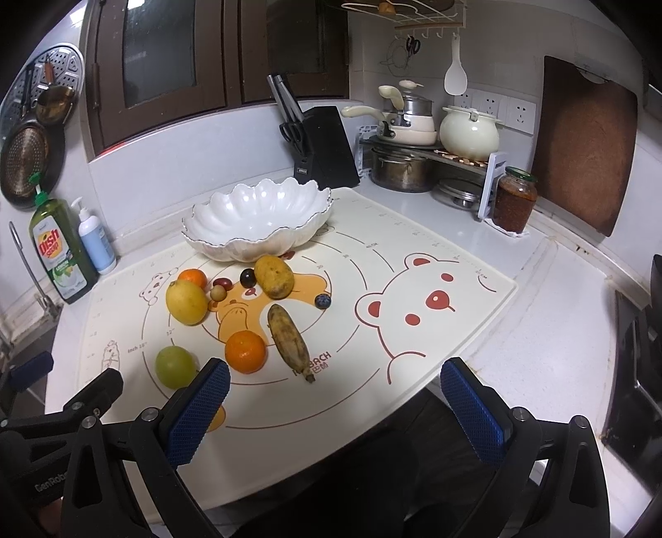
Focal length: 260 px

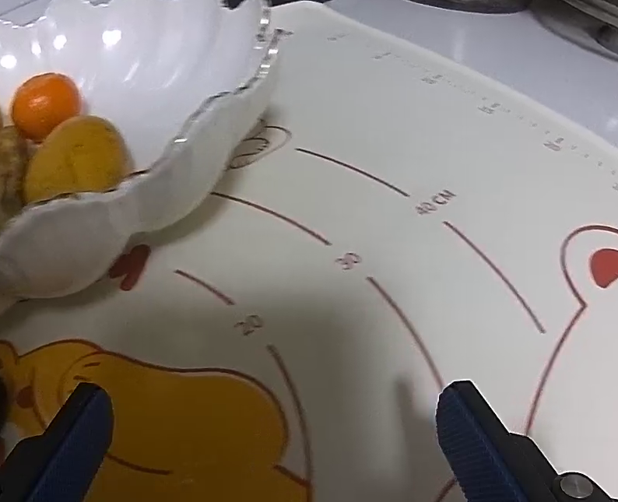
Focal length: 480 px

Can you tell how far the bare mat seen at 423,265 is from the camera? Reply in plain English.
19.5 centimeters, roughly.

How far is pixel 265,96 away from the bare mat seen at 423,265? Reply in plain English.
Around 9.6 centimeters, point to point.

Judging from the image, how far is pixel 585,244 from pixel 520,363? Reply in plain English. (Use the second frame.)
approx 8.0 centimeters

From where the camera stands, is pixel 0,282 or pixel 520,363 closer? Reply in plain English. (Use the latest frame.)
Pixel 0,282 is nearer.

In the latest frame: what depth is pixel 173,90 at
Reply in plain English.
Estimated at 27.5 centimeters.

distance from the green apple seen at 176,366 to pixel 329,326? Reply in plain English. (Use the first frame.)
Just about 18.2 centimeters.

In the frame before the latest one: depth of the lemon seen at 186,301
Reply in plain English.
That's 27.4 centimeters.

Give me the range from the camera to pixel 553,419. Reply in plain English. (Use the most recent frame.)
Somewhere near 14.5 centimeters.

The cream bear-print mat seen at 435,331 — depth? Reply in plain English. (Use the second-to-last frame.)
About 29.2 centimeters from the camera.

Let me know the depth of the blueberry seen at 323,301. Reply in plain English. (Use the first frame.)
32.0 centimeters.

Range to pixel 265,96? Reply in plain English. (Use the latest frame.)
Pixel 265,96 sits about 19.2 centimeters away.

